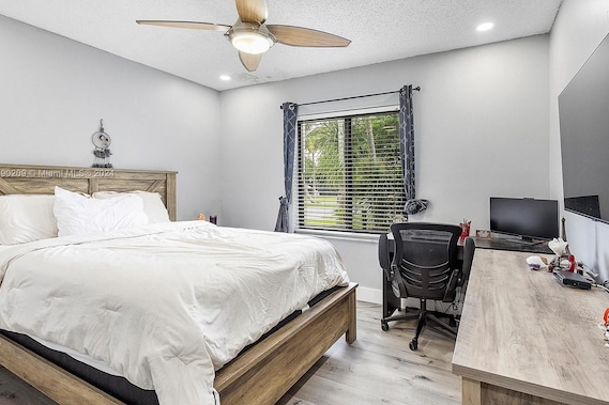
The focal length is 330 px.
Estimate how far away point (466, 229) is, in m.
3.140
